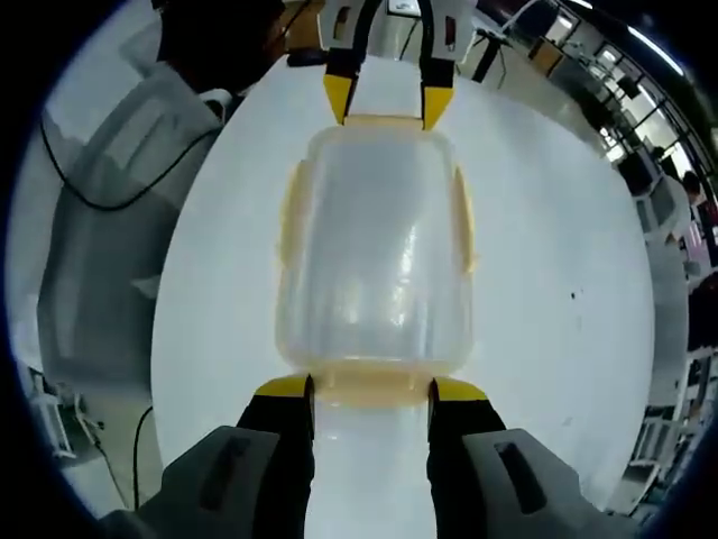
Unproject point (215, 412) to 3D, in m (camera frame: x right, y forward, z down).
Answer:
(-0.170, 0.189, 0.154)

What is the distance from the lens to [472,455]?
48 millimetres

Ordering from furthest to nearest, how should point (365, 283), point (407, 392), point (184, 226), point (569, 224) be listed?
point (569, 224) → point (184, 226) → point (365, 283) → point (407, 392)

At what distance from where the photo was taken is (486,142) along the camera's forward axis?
322 millimetres

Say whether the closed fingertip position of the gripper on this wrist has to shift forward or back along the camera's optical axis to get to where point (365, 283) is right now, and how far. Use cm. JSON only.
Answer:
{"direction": "forward", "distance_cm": 5.4}

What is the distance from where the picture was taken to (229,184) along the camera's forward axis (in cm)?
25.5

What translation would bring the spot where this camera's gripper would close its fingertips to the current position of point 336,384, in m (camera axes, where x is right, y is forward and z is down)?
(-0.028, -0.019, 0.000)

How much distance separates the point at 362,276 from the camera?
183 millimetres

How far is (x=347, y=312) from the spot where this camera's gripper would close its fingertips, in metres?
0.061

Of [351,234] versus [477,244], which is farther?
[477,244]

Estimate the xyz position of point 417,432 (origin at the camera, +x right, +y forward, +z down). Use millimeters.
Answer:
(51, 209, 170)

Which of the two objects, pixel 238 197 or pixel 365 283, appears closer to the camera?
pixel 365 283

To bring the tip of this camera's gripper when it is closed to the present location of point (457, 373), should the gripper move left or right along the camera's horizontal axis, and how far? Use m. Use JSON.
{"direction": "right", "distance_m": 0.083}

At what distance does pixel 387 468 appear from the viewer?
0.638 ft

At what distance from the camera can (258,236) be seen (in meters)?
0.242

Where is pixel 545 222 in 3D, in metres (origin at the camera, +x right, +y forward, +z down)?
(0.279, 0.295, -0.080)

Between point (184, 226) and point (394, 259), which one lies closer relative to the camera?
point (394, 259)

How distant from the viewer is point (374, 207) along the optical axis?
19.5 centimetres

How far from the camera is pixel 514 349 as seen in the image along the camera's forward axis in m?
0.241

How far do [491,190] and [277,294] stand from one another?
1.015 ft

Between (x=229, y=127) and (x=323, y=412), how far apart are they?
0.421m

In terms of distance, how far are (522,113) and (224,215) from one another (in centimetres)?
63.1

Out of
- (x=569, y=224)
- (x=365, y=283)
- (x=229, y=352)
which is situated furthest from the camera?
(x=569, y=224)

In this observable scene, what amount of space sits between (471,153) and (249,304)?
14.39 inches

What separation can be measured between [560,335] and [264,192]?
1.453ft

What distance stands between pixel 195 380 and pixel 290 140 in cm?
32.6

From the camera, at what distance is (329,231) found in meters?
0.194
